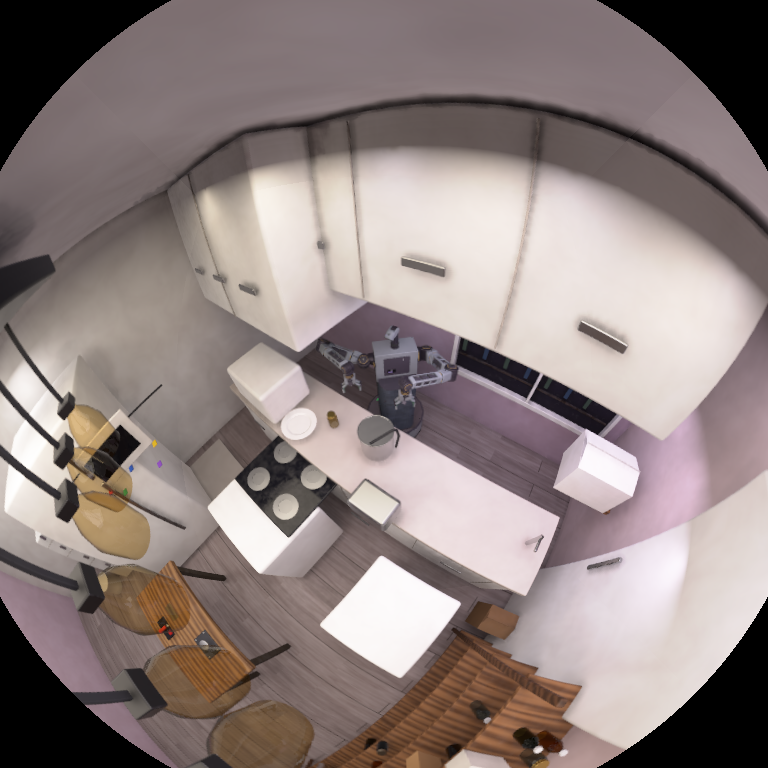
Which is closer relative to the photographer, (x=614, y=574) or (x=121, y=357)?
(x=614, y=574)

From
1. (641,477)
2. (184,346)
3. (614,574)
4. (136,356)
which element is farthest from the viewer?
(184,346)

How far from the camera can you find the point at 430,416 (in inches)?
117.29

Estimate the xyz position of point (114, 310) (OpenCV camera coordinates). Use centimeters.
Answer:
(-230.0, -62.7, 135.0)

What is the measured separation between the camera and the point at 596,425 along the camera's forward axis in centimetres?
174.1

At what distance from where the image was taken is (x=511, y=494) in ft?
4.74

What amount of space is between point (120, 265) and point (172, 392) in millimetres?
1428

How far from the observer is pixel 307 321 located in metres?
1.28

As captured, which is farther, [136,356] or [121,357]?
[136,356]

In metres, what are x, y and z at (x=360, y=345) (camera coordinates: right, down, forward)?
(-0.301, -0.494, 3.361)

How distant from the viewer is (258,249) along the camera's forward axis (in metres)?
0.93

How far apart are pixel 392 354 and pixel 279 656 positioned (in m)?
2.87

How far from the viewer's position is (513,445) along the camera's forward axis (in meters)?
2.65

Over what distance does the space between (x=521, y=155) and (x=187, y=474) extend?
132.58 inches

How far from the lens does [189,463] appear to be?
2.59m

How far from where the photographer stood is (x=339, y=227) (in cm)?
98.4

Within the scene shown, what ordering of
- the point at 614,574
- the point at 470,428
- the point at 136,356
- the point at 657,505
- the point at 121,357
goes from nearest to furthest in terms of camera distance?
the point at 614,574 < the point at 657,505 < the point at 121,357 < the point at 136,356 < the point at 470,428

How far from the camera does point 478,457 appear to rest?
8.524 ft

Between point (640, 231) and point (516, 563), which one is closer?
point (640, 231)

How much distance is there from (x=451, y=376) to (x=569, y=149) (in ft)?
5.09

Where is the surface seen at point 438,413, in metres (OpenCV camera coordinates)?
(0.630, 0.341, 3.001)

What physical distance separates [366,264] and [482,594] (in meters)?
2.59

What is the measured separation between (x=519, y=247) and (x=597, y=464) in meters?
1.29
